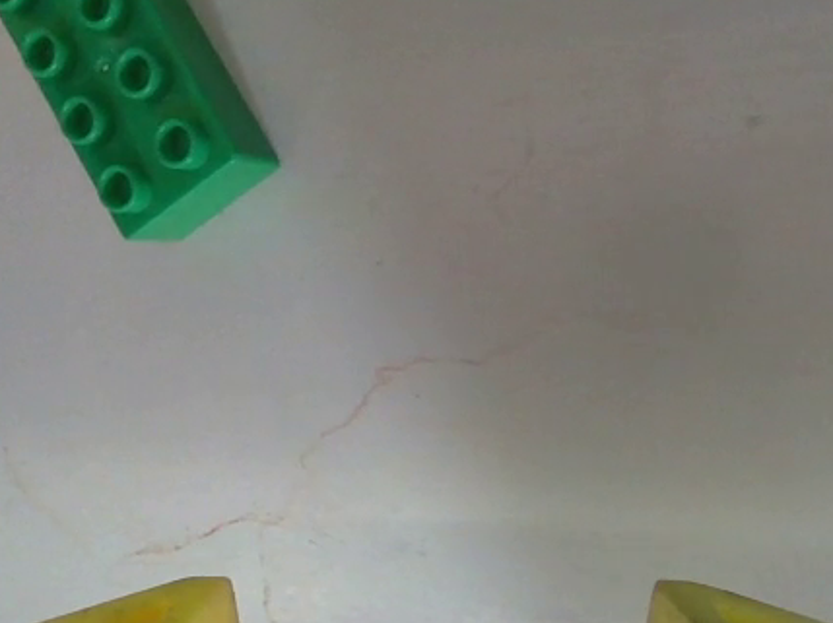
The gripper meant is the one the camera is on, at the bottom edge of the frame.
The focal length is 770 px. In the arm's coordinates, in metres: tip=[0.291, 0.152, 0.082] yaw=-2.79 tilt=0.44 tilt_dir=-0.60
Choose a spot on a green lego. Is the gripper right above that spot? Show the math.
Green lego: at (162, 131)
Spot straight below the gripper: (529, 469)
Error right in the picture ≈ -0.068 m
Error up in the picture ≈ 0.068 m
Picture right, in the arm's axes = (cos(yaw), sin(yaw)) = (cos(-2.79), sin(-2.79)) = (-0.939, -0.344)
Picture up, in the arm's axes = (-sin(yaw), cos(yaw)) = (0.344, -0.939)
Move = error right · picture right + error up · picture up = -0.068 · (-0.939, -0.344) + 0.068 · (0.344, -0.939) = (0.087, -0.040) m
Target = tip + move = (0.291, 0.152) + (0.087, -0.040) = (0.378, 0.112) m
Length of the move = √(0.087² + (-0.040)²) = 0.096 m
Lined up (within 0.02 m)? 0.096 ≥ 0.02, so no
